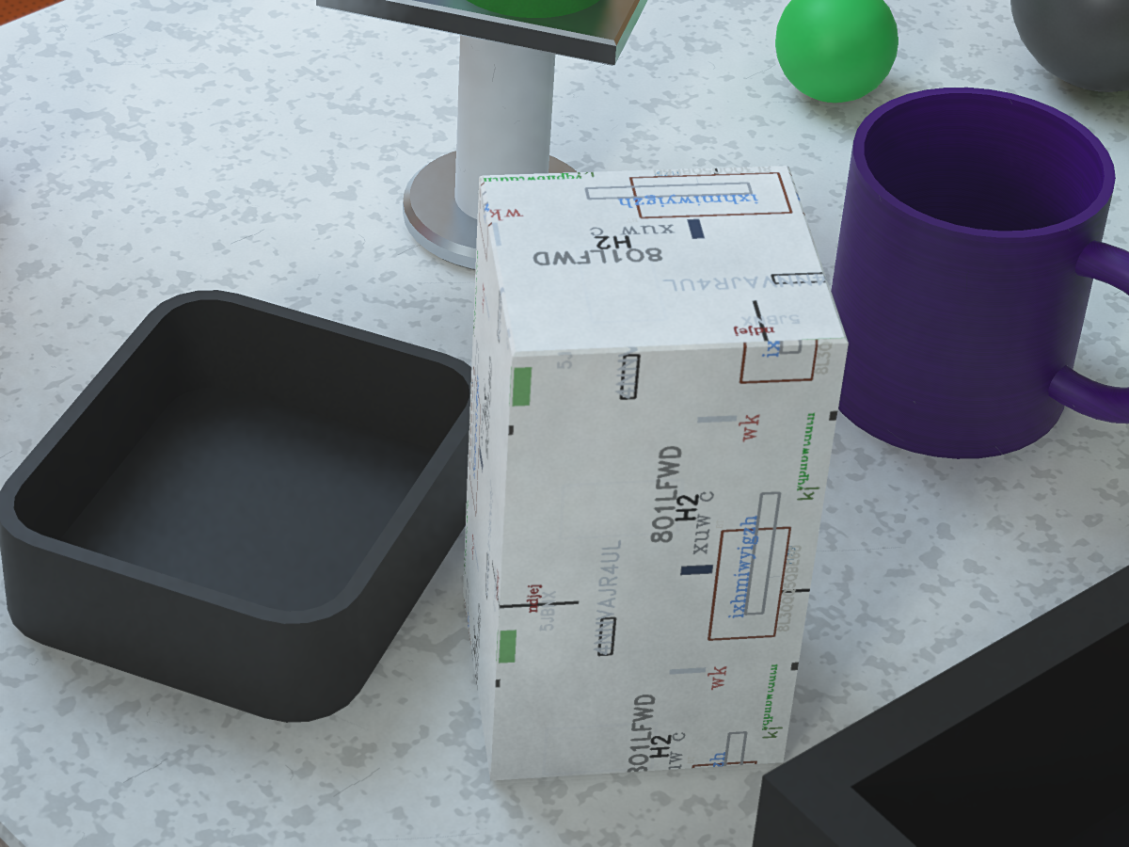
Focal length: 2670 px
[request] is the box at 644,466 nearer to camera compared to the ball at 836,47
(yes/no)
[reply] Yes
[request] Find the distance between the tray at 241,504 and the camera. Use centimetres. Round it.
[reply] 71 cm
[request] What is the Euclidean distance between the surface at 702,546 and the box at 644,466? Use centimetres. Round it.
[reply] 3 cm
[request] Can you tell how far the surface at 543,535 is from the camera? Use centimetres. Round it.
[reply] 59 cm
